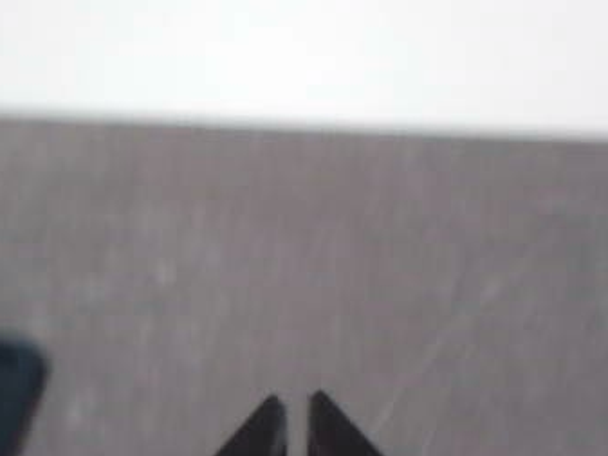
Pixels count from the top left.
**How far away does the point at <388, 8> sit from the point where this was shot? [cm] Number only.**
70.3

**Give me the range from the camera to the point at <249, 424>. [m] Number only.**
0.112

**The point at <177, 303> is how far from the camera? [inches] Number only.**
19.0

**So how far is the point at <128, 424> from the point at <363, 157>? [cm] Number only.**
36.8

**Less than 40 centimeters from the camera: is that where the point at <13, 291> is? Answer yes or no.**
No

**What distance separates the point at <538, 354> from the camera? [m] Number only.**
0.464

